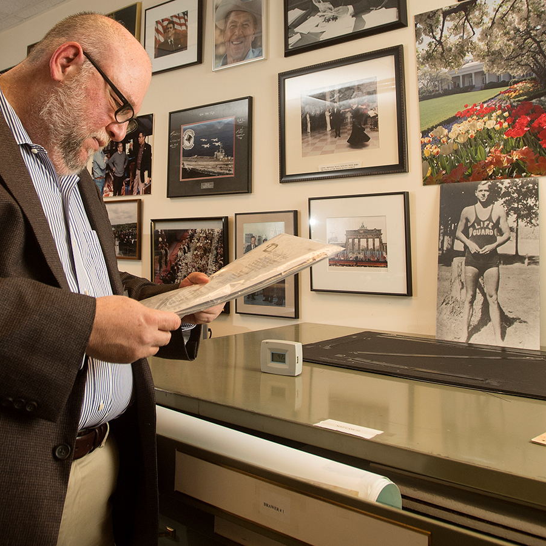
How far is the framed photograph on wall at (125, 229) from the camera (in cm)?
286.3
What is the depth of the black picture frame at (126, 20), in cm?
279.3
